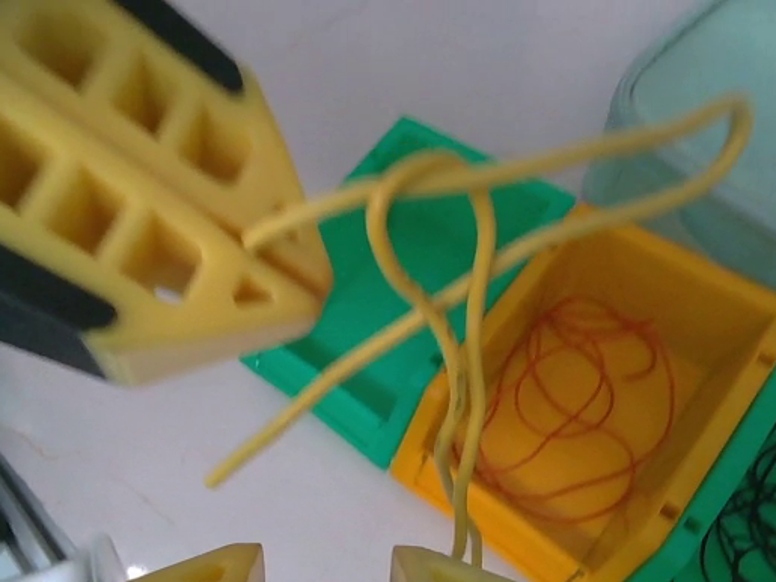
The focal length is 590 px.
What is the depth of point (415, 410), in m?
0.305
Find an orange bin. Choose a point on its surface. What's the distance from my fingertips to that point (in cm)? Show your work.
Where the fingertips would meet: at (328, 573), depth ≈ 9.4 cm
Orange bin: at (632, 350), depth ≈ 35.8 cm
Forward = object depth − fingertip depth = 35.8 − 9.4 = 26.4 cm
Right of the fingertips ≈ 18.9 cm
Down from the fingertips ≈ -4.1 cm
Distance = √(forward² + right² + down²) = √(26.4² + 18.9² + (-4.1)²) = 32.7 cm
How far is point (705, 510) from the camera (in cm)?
25.1
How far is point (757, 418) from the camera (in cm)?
26.2
